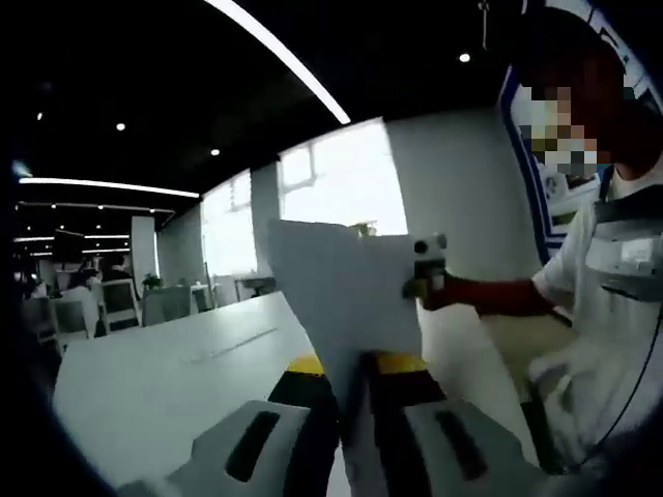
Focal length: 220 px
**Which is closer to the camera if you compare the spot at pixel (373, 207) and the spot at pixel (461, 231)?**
spot at pixel (461, 231)

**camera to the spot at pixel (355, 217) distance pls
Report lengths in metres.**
2.75

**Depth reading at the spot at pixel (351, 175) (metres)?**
2.77

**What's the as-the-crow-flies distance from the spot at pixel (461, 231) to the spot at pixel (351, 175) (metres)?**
1.55

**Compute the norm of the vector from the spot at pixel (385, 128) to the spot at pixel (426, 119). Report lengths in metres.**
0.56

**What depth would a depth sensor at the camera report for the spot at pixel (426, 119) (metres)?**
2.36

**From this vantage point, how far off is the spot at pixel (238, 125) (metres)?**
2.43

